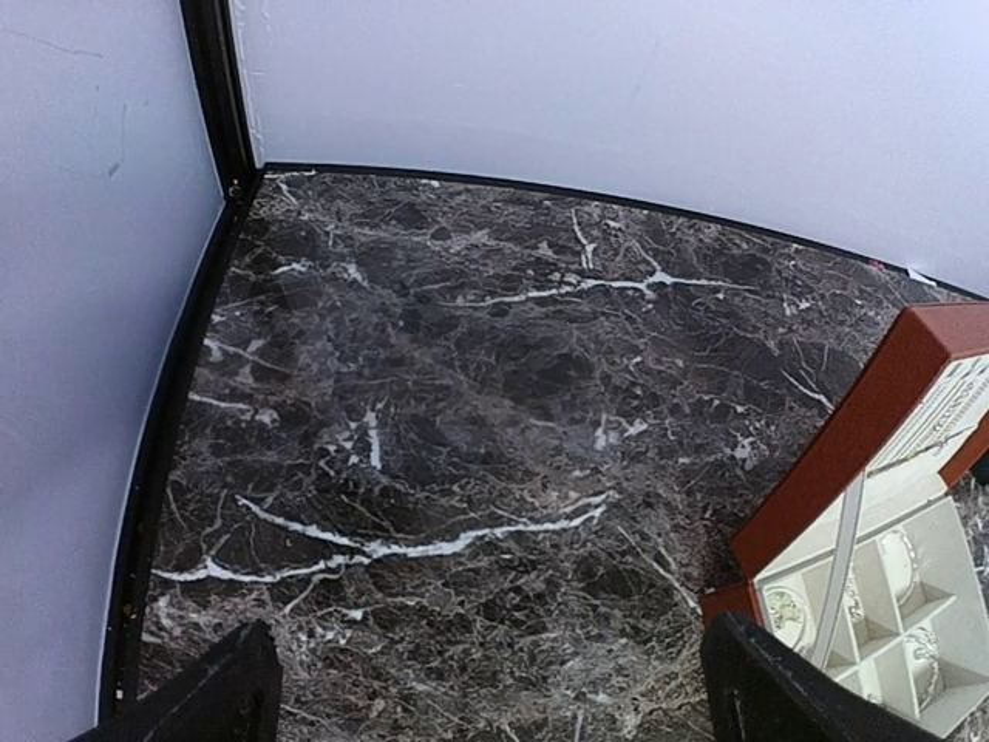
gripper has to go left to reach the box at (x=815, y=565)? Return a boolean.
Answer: false
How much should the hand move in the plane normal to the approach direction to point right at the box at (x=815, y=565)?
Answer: Go 193 mm right and 119 mm down.
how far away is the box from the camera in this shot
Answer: It's about 255 mm away.
